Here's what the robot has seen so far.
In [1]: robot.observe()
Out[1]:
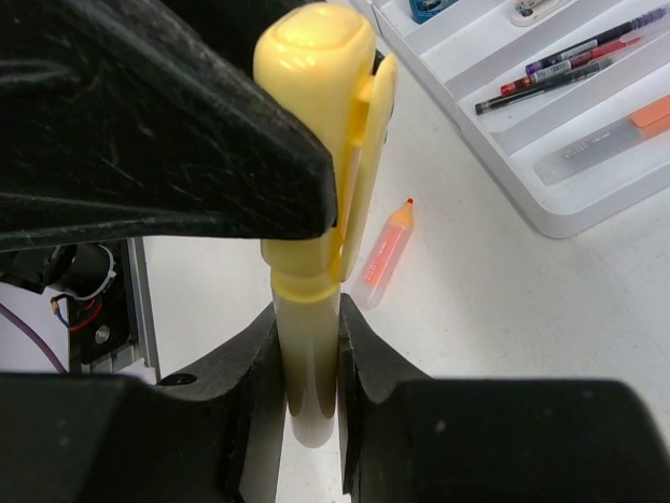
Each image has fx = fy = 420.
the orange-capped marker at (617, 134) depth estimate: 323 mm
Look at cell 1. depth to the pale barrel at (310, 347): 98 mm
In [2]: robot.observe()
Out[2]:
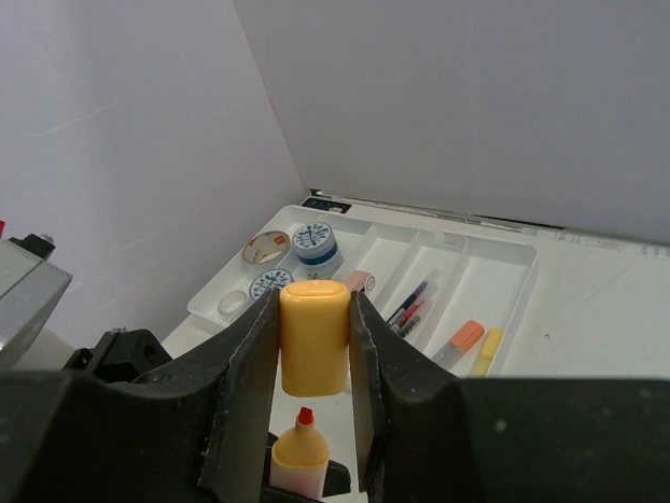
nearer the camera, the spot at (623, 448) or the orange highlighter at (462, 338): the spot at (623, 448)
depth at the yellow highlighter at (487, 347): 479 mm
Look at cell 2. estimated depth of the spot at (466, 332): 501 mm
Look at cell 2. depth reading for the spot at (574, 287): 530 mm
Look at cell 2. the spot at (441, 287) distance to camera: 581 mm
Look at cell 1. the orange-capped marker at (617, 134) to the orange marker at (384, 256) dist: 204 mm
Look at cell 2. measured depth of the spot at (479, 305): 545 mm
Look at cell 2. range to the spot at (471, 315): 537 mm
